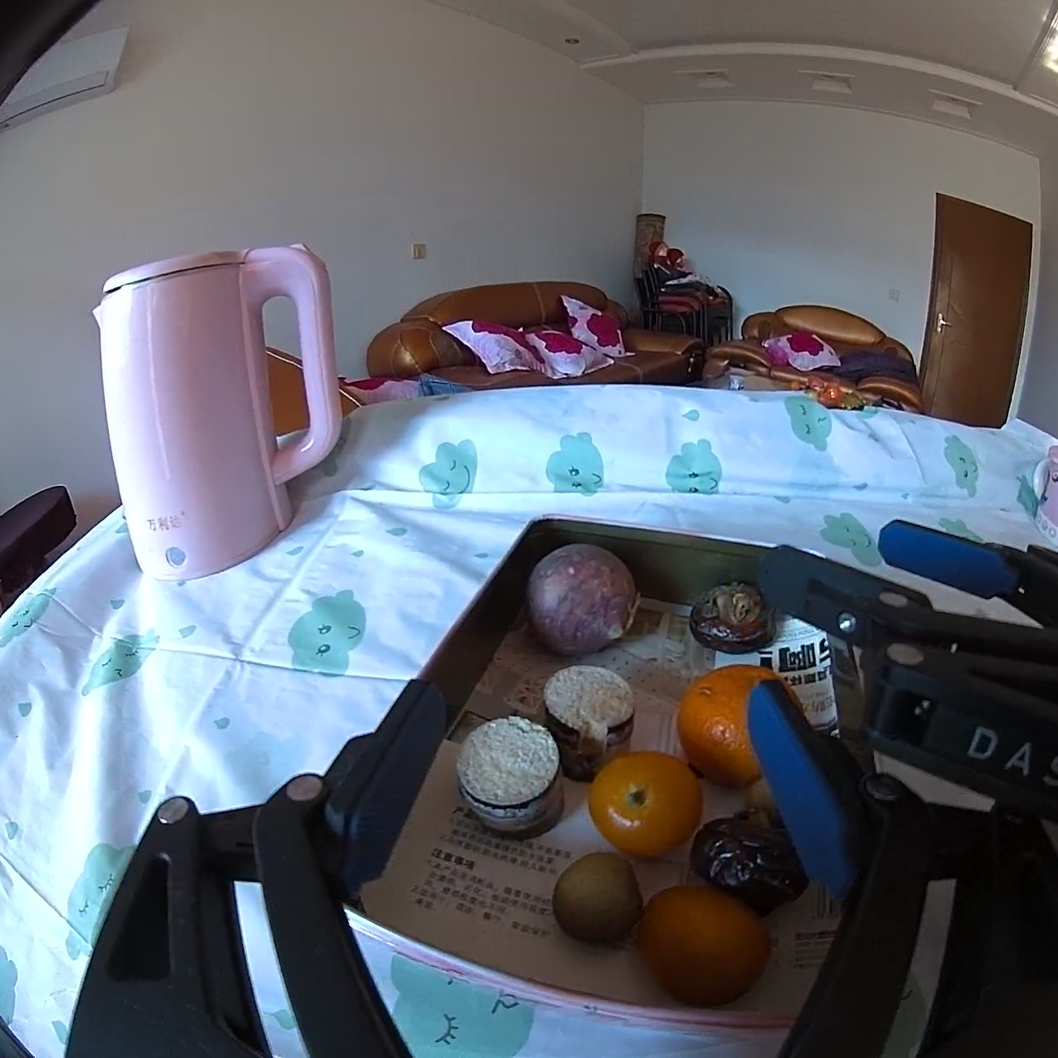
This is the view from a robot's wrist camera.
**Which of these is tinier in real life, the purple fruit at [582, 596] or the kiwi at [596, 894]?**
the kiwi

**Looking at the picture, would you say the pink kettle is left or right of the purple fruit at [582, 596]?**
left

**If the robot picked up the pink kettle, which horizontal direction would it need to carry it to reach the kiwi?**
right

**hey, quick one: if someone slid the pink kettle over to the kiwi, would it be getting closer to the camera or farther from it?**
closer

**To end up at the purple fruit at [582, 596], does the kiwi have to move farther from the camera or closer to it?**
farther

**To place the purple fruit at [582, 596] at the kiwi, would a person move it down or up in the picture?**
down

